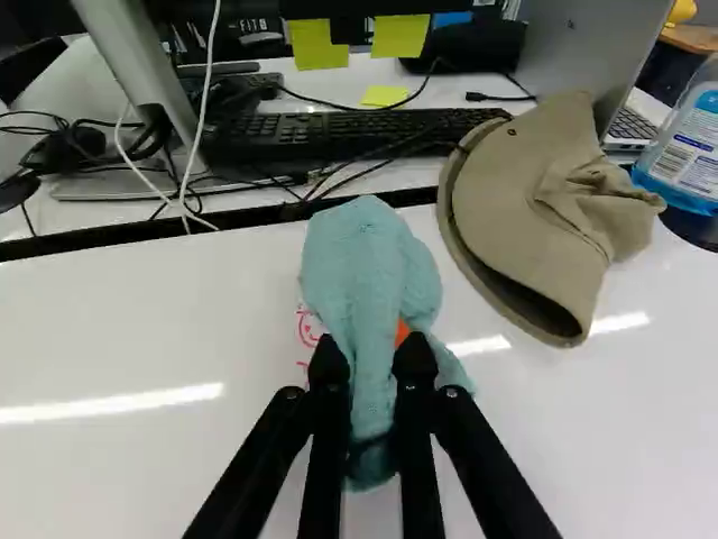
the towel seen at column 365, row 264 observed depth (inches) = 5.4
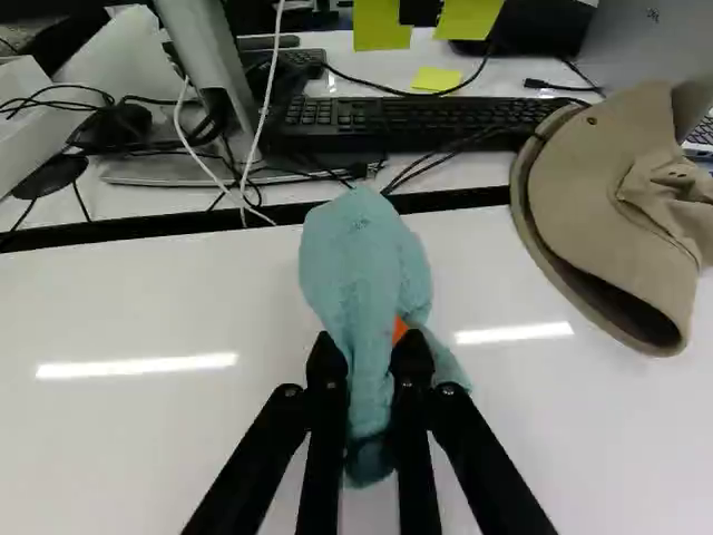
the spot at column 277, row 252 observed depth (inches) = 10.0
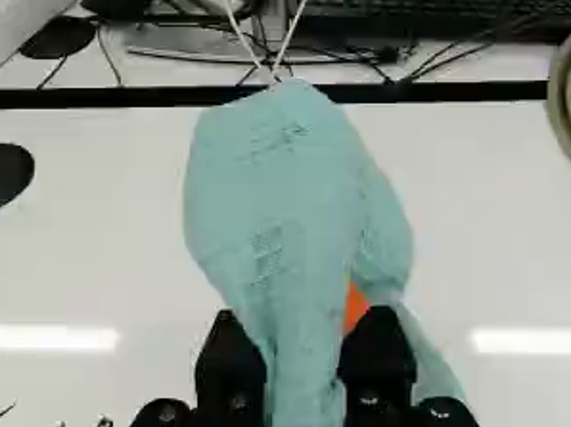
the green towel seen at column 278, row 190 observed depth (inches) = 5.0
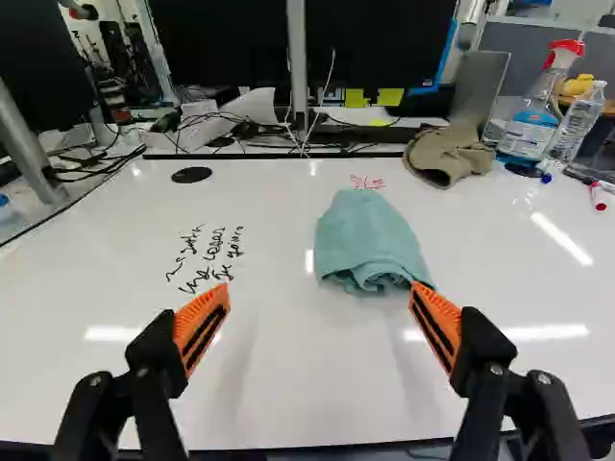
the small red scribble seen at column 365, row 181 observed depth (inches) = 20.6
